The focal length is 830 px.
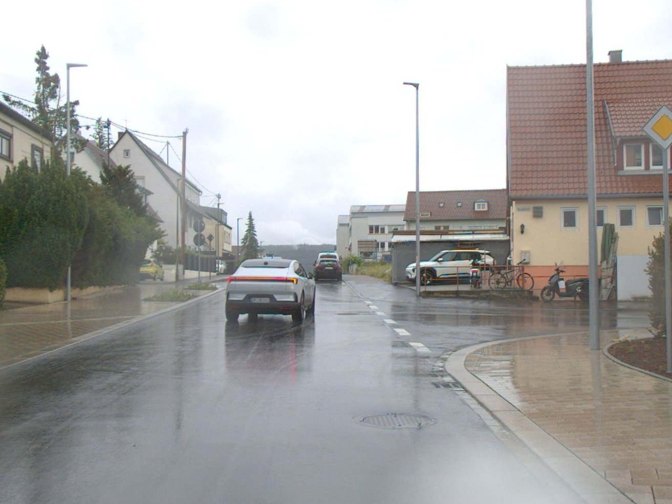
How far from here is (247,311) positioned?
20.5m

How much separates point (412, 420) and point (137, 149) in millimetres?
72105

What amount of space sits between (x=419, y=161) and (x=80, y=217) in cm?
1293

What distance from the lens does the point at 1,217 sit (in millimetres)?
26861

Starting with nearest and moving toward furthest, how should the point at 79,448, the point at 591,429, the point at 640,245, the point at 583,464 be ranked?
the point at 583,464
the point at 79,448
the point at 591,429
the point at 640,245

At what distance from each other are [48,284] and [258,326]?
10.4 meters

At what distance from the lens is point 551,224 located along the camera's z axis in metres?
32.4

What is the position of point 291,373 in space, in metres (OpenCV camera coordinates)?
(-1.08, 2.85, 20.31)

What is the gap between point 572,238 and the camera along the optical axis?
3224 centimetres

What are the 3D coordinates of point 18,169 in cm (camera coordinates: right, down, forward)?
(-1289, -318, 3376)

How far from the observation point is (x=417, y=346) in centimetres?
1520

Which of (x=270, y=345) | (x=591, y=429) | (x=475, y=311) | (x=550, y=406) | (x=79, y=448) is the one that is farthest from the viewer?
(x=475, y=311)

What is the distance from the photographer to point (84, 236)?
28.5 metres

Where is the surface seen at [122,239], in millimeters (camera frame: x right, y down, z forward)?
(-8680, -474, 33701)

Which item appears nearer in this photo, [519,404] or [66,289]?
[519,404]

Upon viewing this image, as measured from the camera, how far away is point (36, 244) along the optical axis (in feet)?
89.0

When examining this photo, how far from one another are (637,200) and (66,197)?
2105 centimetres

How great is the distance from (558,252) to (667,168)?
17.4ft

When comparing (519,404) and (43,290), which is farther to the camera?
(43,290)

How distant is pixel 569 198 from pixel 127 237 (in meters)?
17.8

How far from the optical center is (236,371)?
20.3 metres

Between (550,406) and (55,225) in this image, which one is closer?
(550,406)

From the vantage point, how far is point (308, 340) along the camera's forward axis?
66.9 feet
